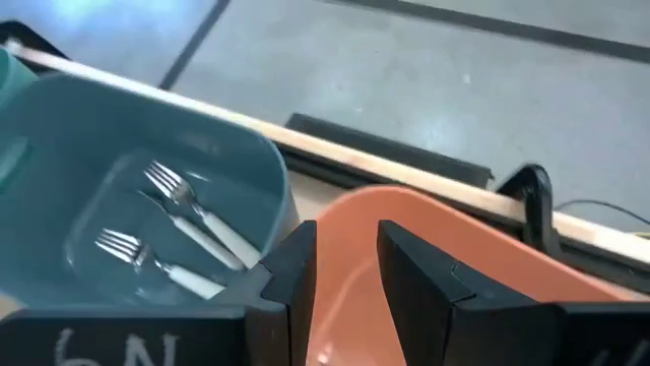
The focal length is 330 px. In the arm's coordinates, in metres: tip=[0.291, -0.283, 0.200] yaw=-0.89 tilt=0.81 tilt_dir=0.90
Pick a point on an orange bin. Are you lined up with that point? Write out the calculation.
Orange bin: pixel (352, 337)
Where the gripper would land if lowered straight down: (387, 297)
Error right in the picture ≈ -0.031 m
Error up in the picture ≈ -0.032 m
Picture right, in the arm's axes = (cos(yaw), sin(yaw)) = (cos(-0.89), sin(-0.89)) = (0.629, -0.777)
Picture up, in the arm's axes = (-sin(yaw), cos(yaw)) = (0.777, 0.629)
Move = error right * picture right + error up * picture up = -0.031 * (0.629, -0.777) + (-0.032) * (0.777, 0.629) = (-0.044, 0.004) m
Goal = tip + move = (0.291, -0.283) + (-0.044, 0.004) = (0.247, -0.279) m
Distance to move = sqrt((-0.044)^2 + 0.004^2) = 0.044 m
Lined up (within 0.02 m)? 0.044 >= 0.02, so no
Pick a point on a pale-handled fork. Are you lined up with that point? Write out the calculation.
Pale-handled fork: pixel (123, 245)
Where the gripper would land if lowered straight down: (387, 297)
Error right in the picture ≈ -0.261 m
Error up in the picture ≈ 0.052 m
Picture right, in the arm's axes = (cos(yaw), sin(yaw)) = (cos(-0.89), sin(-0.89)) = (0.629, -0.777)
Picture up, in the arm's axes = (-sin(yaw), cos(yaw)) = (0.777, 0.629)
Move = error right * picture right + error up * picture up = -0.261 * (0.629, -0.777) + 0.052 * (0.777, 0.629) = (-0.124, 0.236) m
Goal = tip + move = (0.291, -0.283) + (-0.124, 0.236) = (0.167, -0.047) m
Distance to move = sqrt((-0.124)^2 + 0.236^2) = 0.267 m
Lined up (within 0.02 m)? 0.267 >= 0.02, so no
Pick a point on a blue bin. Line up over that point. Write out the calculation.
Blue bin: pixel (86, 131)
Where the gripper would land if lowered straight down: (387, 297)
Error right in the picture ≈ -0.285 m
Error up in the picture ≈ 0.156 m
Picture right, in the arm's axes = (cos(yaw), sin(yaw)) = (cos(-0.89), sin(-0.89)) = (0.629, -0.777)
Picture up, in the arm's axes = (-sin(yaw), cos(yaw)) = (0.777, 0.629)
Move = error right * picture right + error up * picture up = -0.285 * (0.629, -0.777) + 0.156 * (0.777, 0.629) = (-0.058, 0.320) m
Goal = tip + move = (0.291, -0.283) + (-0.058, 0.320) = (0.233, 0.037) m
Distance to move = sqrt((-0.058)^2 + 0.320^2) = 0.325 m
Already lined up (within 0.02 m)? 0.325 >= 0.02, so no
